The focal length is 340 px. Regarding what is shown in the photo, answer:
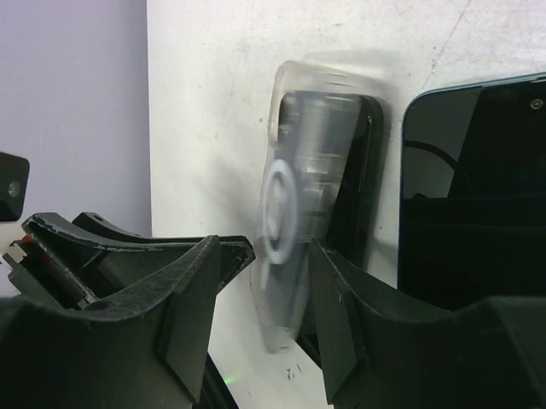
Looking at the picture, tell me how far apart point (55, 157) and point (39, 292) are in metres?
0.36

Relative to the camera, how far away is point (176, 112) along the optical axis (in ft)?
1.20

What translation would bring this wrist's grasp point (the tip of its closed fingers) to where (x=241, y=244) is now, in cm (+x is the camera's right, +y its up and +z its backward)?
(-1.5, -0.6, -5.5)

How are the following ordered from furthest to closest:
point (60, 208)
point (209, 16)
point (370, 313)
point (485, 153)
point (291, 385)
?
point (60, 208), point (209, 16), point (291, 385), point (485, 153), point (370, 313)

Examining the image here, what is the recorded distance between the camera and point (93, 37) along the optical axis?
1.434 ft

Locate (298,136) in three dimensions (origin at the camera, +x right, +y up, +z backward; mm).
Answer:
(13, 31, -158)

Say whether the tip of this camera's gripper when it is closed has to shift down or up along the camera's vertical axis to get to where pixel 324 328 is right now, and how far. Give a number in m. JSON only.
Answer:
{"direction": "down", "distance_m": 0.024}

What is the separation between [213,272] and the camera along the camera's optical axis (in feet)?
0.44

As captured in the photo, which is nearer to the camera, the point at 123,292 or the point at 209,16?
the point at 123,292

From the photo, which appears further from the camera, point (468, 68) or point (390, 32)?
point (390, 32)

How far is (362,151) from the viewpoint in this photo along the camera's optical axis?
14.5 centimetres

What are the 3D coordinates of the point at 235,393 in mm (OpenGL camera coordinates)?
(-33, -180, -316)

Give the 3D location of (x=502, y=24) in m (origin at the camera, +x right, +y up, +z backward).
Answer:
(0.071, 0.055, -0.102)

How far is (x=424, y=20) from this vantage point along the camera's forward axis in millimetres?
122

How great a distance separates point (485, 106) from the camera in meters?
0.10

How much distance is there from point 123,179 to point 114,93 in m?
0.13

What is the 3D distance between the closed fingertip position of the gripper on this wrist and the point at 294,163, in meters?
0.04

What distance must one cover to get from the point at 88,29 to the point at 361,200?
17.90 inches

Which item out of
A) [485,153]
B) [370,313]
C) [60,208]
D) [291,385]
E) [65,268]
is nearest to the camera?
[370,313]

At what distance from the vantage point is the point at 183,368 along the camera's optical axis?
0.09m

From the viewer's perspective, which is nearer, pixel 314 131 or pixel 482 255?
pixel 482 255

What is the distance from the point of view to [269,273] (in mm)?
197

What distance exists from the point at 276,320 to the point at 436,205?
0.12 metres

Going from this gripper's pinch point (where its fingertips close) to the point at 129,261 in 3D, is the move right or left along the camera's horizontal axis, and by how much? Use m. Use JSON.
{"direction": "left", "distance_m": 0.078}

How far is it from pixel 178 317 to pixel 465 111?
106mm

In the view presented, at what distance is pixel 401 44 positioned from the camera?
131mm

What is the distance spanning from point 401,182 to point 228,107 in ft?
0.55
